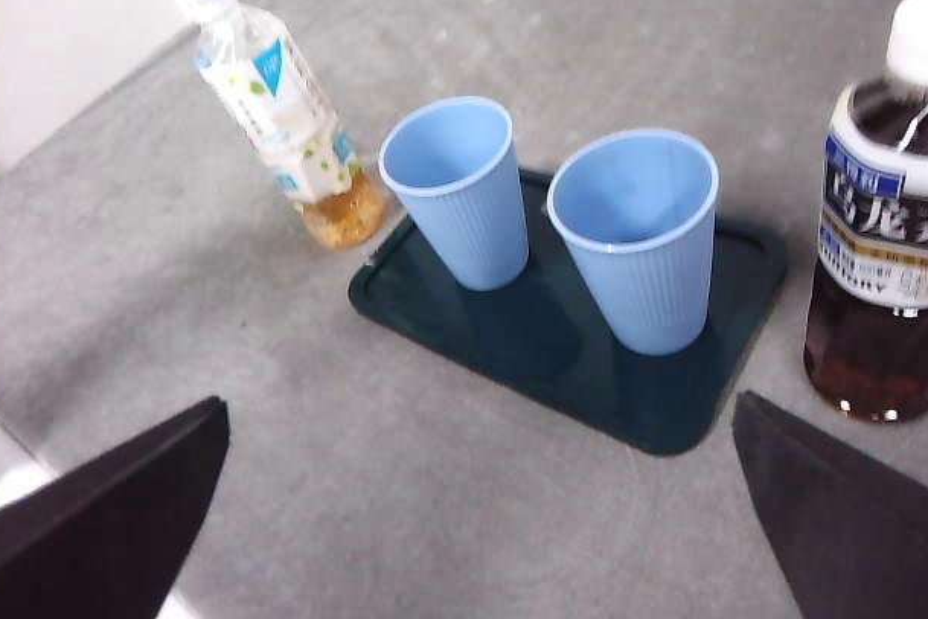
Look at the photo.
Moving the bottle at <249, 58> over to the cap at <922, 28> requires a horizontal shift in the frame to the right.
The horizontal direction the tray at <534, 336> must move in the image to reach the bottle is left.
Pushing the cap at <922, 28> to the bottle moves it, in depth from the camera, farther
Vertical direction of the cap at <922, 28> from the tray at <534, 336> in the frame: up
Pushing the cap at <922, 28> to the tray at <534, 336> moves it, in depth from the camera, farther
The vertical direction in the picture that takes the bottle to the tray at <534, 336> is down.
